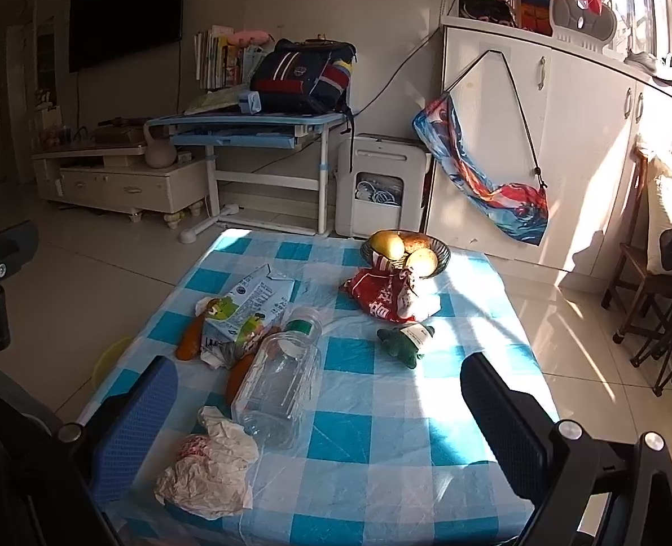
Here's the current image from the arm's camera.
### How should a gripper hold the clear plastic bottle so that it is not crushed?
Gently, around its sides

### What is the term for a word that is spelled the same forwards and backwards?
Such a word is called a palindrome.

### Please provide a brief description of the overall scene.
The photo shows a sunlit room with a covered table in the foreground, on which a bottle, several packages and a basket of food are placed. Behind it stand a small desk with a bag and books on top, a low cabinet and a set of tall white cupboards. Parts of the gripper are visible at the lower left and right.

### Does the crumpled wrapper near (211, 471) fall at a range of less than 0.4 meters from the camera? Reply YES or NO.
YES

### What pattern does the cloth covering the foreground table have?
The cloth has a checked pattern in blue and white.

